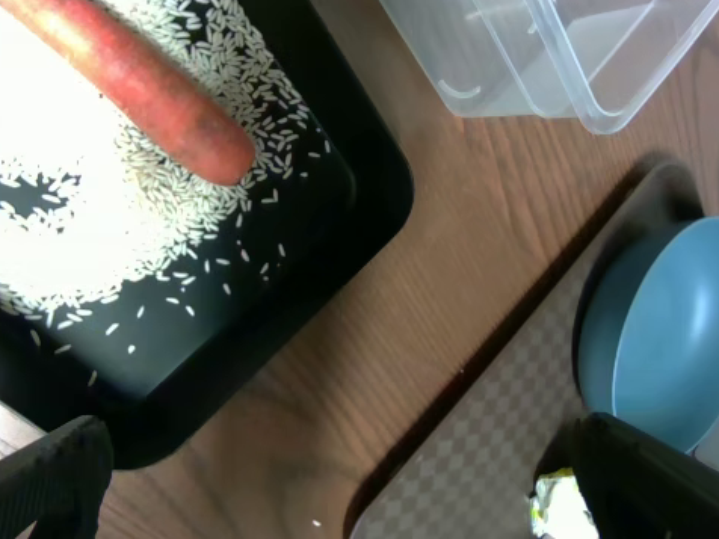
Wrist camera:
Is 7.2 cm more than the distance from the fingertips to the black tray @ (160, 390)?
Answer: no
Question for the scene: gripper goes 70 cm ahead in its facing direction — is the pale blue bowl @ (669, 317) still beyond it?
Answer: no
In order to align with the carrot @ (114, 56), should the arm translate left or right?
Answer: left
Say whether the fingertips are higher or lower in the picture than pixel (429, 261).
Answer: lower
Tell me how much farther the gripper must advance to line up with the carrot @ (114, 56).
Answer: about 0.125 m
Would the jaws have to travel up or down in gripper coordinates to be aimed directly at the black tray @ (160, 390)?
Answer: down
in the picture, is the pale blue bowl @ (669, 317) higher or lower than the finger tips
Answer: higher
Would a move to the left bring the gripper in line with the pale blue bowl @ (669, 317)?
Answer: no
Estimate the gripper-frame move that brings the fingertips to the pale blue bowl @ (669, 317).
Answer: 0.288 m to the right, 0.156 m down, 0.296 m forward
